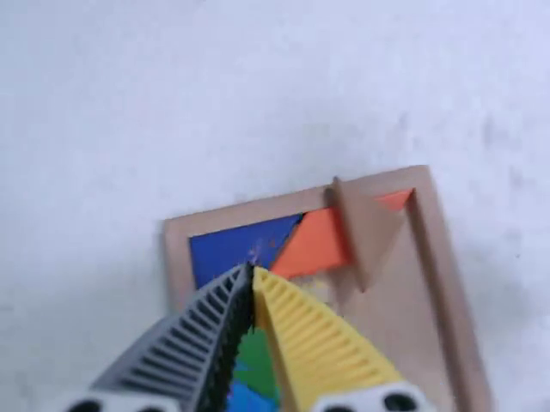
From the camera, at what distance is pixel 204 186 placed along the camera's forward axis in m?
0.179

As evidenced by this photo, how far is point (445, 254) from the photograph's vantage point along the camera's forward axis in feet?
0.578

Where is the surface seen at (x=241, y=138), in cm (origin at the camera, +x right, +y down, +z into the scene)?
(-1.6, -3.3, 18.5)

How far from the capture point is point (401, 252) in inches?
7.04

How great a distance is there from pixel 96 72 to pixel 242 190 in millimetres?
91

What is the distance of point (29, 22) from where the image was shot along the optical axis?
0.189m

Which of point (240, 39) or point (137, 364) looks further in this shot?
point (240, 39)

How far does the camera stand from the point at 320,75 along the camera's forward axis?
0.640ft

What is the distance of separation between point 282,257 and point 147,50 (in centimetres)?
12.1

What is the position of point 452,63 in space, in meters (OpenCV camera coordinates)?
(0.092, -0.074, 0.201)

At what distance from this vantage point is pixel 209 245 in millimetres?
165

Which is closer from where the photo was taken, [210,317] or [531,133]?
[210,317]

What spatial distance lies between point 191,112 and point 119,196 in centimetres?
5.1

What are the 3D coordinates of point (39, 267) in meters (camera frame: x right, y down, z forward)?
(-0.100, 0.026, 0.166)

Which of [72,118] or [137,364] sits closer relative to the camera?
[137,364]

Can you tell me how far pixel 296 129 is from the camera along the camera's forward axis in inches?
7.42

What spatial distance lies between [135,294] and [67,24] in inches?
5.36

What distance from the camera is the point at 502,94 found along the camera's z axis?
0.656 feet

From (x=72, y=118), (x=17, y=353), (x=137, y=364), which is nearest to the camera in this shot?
(x=137, y=364)

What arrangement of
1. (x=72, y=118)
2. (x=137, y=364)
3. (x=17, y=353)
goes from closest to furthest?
1. (x=137, y=364)
2. (x=17, y=353)
3. (x=72, y=118)

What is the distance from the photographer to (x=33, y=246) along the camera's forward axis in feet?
0.550

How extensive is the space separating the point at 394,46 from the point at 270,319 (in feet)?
0.532

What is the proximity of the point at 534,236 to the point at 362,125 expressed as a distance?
98 mm
